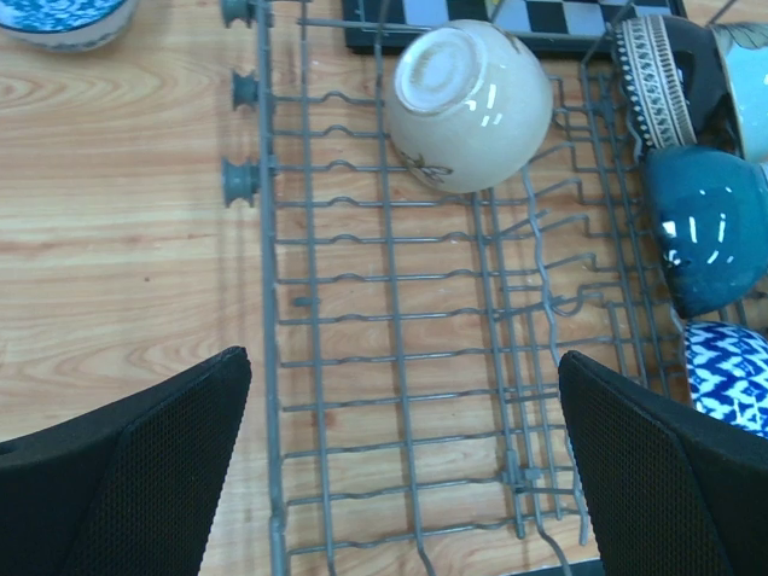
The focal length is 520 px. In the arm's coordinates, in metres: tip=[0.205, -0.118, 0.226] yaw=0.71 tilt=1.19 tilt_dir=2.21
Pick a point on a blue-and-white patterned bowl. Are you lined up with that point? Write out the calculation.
Blue-and-white patterned bowl: at (62, 24)
Where the gripper would land if lowered straight down: (348, 417)
Offset right in the image ≈ -0.224 m
Offset up in the image ≈ 0.265 m
Image right, in the arm's axes = (cos(yaw), sin(yaw)) = (cos(0.71), sin(0.71)) = (0.758, 0.652)
Image up, in the arm's axes = (-sin(yaw), cos(yaw)) = (-0.652, 0.758)
Move = offset right · image right + offset up · image up = -0.224 · (0.758, 0.652) + 0.265 · (-0.652, 0.758) = (-0.343, 0.055) m
New position = tip + move = (0.205, -0.118) + (-0.343, 0.055) = (-0.138, -0.063) m
Distance to move = √((-0.343)² + 0.055²) = 0.347 m
Lined up (within 0.02 m)? 0.347 ≥ 0.02, so no
